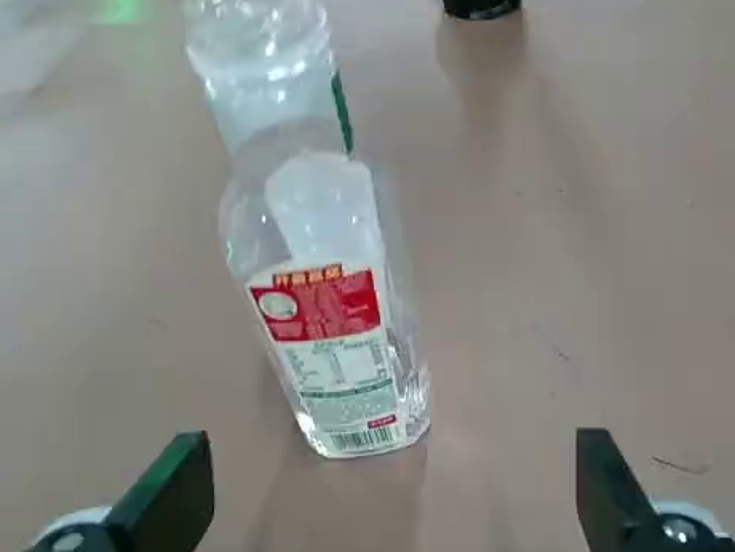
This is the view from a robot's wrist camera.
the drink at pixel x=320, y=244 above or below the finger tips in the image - above
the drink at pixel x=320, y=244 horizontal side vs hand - left
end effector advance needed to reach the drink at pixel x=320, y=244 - 48 millimeters
